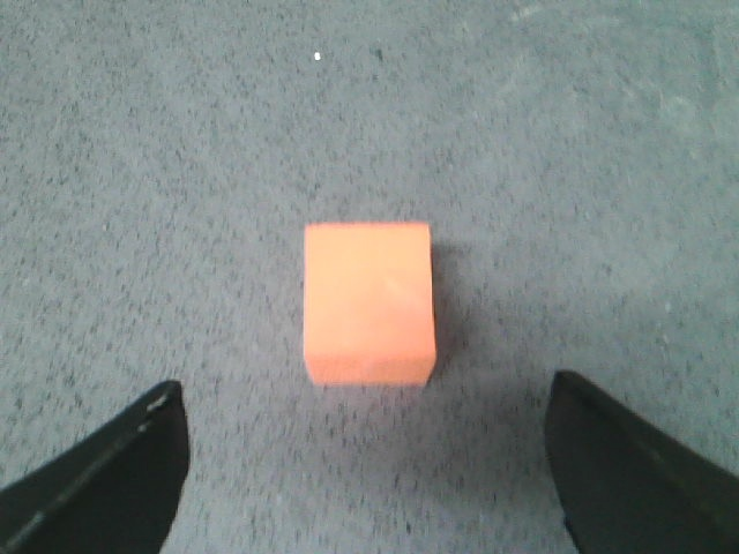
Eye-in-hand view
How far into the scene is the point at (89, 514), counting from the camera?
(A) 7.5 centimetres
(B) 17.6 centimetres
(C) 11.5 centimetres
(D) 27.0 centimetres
A
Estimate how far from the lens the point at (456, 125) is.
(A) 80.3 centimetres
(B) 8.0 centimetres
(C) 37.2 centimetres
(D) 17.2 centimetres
C
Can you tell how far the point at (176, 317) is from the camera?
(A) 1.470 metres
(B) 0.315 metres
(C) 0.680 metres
B
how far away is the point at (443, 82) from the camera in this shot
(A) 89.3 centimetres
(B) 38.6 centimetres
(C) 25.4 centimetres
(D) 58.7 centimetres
B
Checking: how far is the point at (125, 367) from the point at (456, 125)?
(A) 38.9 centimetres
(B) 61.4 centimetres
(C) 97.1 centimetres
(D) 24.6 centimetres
D
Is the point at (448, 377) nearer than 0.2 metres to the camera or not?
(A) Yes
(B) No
B
